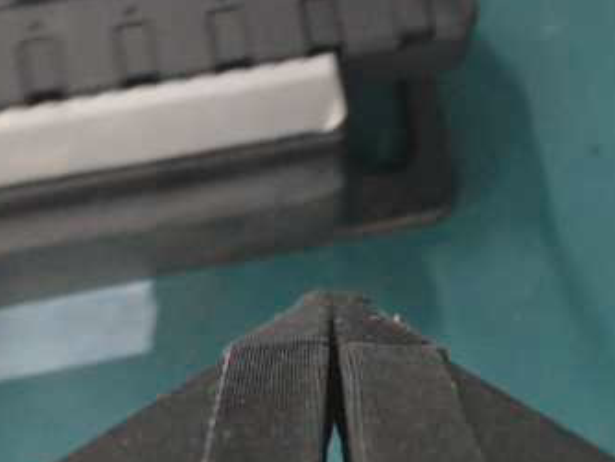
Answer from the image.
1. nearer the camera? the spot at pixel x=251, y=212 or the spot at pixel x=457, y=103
The spot at pixel x=251, y=212
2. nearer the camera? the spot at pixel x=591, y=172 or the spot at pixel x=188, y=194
The spot at pixel x=188, y=194
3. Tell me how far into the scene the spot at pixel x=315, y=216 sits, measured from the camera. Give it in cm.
28.3 cm
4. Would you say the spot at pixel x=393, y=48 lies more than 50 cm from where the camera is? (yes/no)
No
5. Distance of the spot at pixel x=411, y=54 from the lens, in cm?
27.3 cm
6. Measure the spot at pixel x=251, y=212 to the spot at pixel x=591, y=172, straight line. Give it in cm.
10.0 cm
